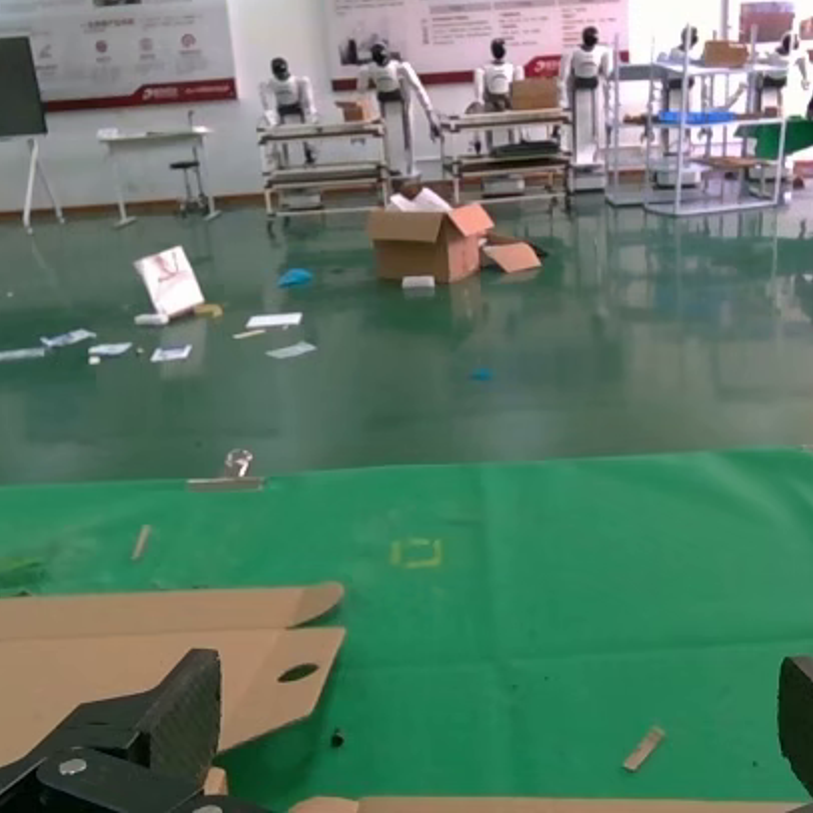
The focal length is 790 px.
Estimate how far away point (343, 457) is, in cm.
272.6
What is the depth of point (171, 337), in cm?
406.7
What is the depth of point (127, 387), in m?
3.430
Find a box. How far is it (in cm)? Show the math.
Pixel: (415, 243)
Opposite edges: (376, 248), (478, 242)
Size in pixels = sqrt((478 - 376)^2 + (248 - 242)^2) = 102 px
Physical size: about 59.0 cm
Distance = focal length * physical size / size in pixels = 790 * 59.0 / 102 = 457.0 cm
